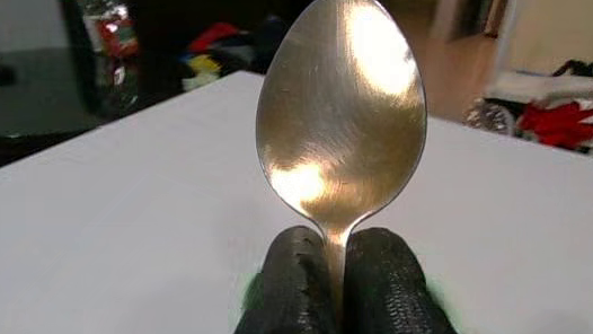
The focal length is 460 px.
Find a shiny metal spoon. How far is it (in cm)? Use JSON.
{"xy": [341, 108], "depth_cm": 11.1}
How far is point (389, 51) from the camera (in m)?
0.111
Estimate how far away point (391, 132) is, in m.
0.109
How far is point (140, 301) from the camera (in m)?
0.279
